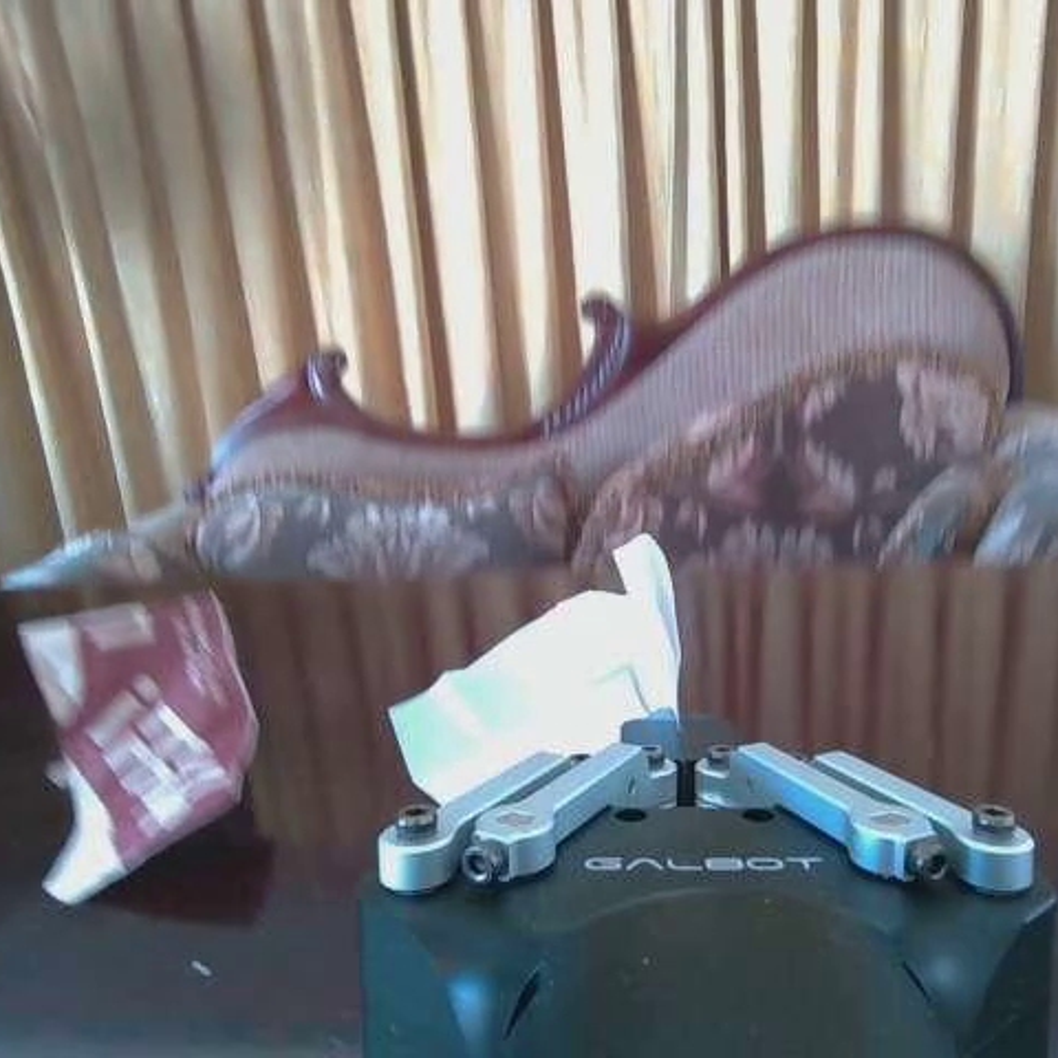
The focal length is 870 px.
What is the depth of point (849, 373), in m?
1.433
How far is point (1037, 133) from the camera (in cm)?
205.5
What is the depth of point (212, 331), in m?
2.323
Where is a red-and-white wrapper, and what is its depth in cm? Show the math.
Location: (139, 682)
Opposite edges: (63, 755), (254, 736)
Span in the image = √((254 - 63)² + (755 - 736)²) = 192 px
Actual span ≈ 7.0 cm
Distance from the camera = focal length · actual span / span in the image = 870 · 7.0 / 192 = 31.7 cm
